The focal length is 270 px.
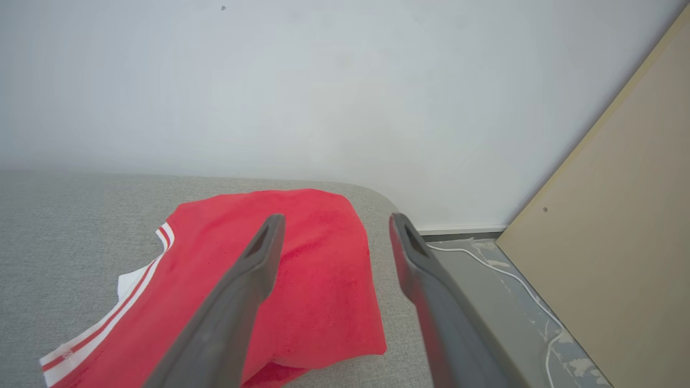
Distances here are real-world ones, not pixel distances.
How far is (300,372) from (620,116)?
0.814 metres

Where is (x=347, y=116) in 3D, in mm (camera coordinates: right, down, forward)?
(7, -143, 488)

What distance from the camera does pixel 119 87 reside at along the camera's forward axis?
14.55 inches

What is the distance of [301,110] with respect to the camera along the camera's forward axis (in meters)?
0.459

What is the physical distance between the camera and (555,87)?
547mm

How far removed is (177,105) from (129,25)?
4.49 inches

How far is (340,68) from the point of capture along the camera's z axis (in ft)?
1.415

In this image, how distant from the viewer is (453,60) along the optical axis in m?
0.465

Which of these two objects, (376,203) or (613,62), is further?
(613,62)

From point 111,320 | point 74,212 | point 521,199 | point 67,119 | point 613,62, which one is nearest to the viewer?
point 111,320

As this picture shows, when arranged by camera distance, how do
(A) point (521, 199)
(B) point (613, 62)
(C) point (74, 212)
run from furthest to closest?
(A) point (521, 199) → (B) point (613, 62) → (C) point (74, 212)

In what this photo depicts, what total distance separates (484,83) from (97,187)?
631mm

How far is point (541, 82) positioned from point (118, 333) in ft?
2.430

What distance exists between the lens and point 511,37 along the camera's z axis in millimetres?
457

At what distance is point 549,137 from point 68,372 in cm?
87.6

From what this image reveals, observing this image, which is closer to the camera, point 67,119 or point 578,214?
point 67,119

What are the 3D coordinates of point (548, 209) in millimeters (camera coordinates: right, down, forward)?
(582, 45, 739)

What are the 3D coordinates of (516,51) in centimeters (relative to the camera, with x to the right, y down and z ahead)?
(31.8, -26.3, 47.6)

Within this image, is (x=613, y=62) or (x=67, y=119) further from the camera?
(x=613, y=62)

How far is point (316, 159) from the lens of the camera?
52.7 centimetres

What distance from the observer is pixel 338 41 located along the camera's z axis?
1.329 feet

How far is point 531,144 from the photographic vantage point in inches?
25.27

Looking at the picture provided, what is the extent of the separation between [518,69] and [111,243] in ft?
2.220
